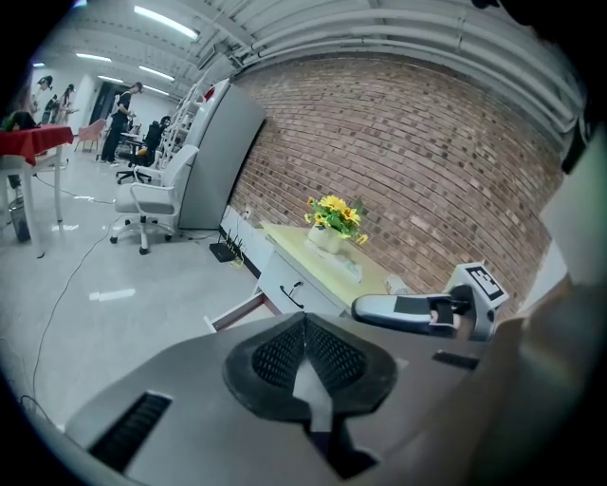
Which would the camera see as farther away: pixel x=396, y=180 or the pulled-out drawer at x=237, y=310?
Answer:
pixel x=396, y=180
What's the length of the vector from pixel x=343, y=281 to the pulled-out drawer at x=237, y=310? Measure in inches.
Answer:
~17.9 in
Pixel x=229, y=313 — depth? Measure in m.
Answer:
~0.501 m
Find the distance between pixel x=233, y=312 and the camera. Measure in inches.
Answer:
~20.5 in
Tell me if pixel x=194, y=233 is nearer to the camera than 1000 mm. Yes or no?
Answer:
no
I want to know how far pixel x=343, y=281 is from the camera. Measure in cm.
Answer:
~36.4 cm
